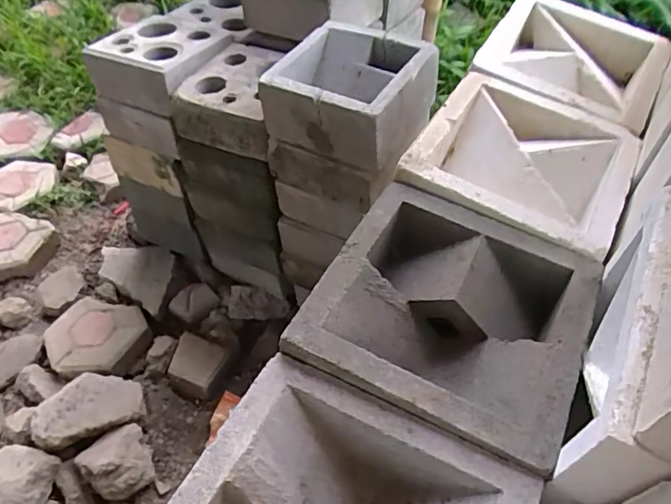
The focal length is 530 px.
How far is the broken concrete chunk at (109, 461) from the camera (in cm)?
97.4
